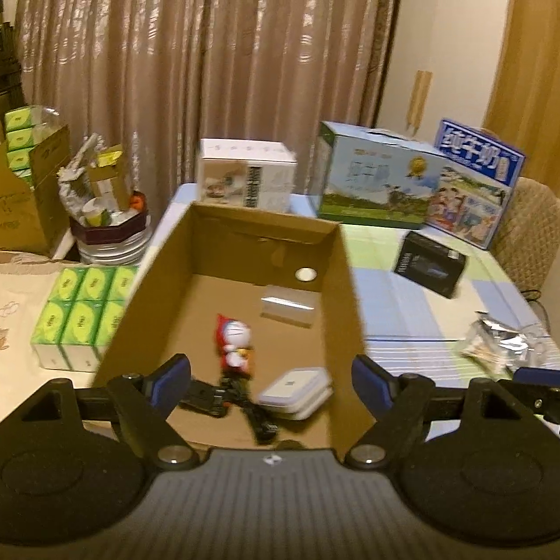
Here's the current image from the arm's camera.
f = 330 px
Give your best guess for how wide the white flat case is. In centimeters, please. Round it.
7 cm.

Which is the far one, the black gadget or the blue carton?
The blue carton.

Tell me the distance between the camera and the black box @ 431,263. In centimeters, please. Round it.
54 cm.

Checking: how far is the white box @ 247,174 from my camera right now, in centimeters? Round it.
60 cm.

